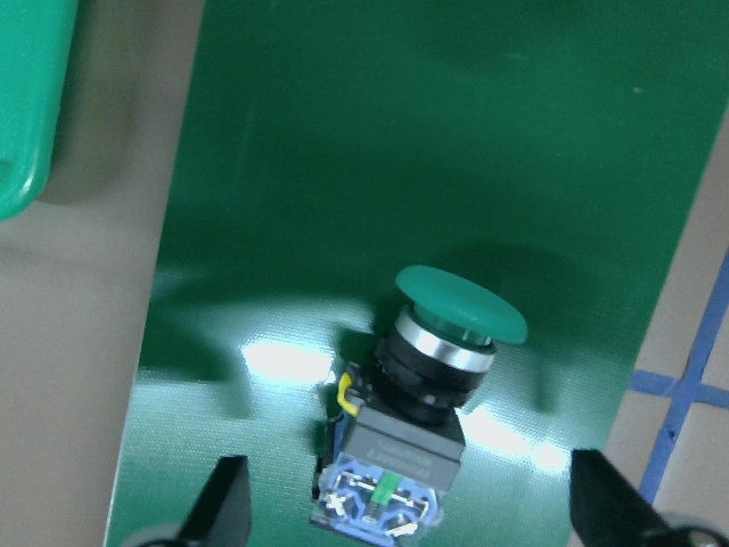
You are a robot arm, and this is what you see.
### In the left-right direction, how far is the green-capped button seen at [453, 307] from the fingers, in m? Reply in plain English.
The left/right gap between the gripper fingers and the green-capped button seen at [453, 307] measures 0.010 meters to the right.

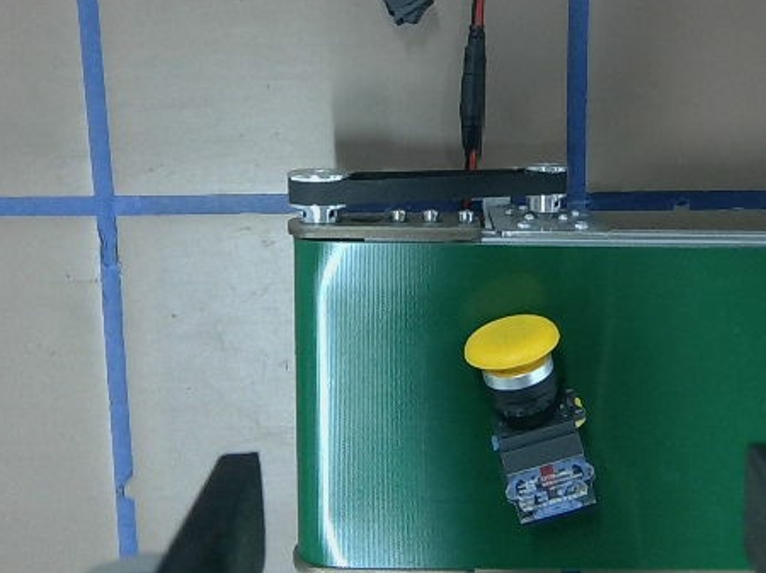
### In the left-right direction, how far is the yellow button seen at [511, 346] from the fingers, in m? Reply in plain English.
The left/right gap between the gripper fingers and the yellow button seen at [511, 346] measures 0.018 meters to the right.

